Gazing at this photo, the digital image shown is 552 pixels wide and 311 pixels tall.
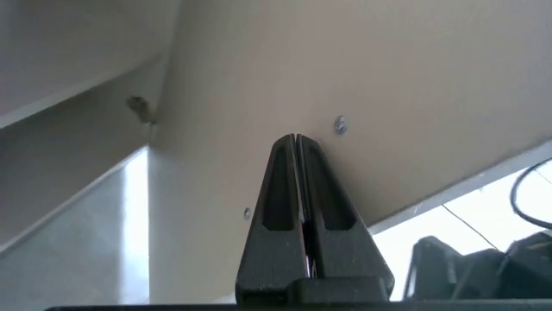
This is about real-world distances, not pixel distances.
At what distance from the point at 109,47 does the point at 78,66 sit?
0.061m

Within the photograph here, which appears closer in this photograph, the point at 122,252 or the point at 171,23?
the point at 171,23

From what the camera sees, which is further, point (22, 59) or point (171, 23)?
point (171, 23)

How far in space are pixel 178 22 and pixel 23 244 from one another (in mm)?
551

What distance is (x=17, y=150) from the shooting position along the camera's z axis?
51.5 centimetres

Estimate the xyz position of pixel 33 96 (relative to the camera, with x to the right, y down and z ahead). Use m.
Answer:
(-0.280, -0.071, 0.320)

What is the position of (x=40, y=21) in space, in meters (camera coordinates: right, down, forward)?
(-0.321, -0.187, 0.378)

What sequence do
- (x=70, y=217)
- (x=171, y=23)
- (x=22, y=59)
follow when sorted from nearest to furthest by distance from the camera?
(x=22, y=59)
(x=171, y=23)
(x=70, y=217)

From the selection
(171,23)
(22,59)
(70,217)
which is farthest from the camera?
(70,217)

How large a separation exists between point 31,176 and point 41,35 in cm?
27.6

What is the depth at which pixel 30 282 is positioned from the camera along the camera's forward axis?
1.779 ft

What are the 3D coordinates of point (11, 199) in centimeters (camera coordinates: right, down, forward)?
(-45.1, 7.1, 47.4)

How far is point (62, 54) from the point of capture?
1.210 ft

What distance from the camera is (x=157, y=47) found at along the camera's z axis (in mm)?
463

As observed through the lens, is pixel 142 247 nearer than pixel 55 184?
No

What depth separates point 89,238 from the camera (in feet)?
2.075

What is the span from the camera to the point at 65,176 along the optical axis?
536 mm

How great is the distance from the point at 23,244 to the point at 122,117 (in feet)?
1.067

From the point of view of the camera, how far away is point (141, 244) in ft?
2.235

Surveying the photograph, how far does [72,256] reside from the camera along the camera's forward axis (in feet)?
1.964

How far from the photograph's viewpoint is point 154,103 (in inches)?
22.81

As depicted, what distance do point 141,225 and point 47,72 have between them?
1.497 ft

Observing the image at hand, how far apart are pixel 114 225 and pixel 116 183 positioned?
112mm
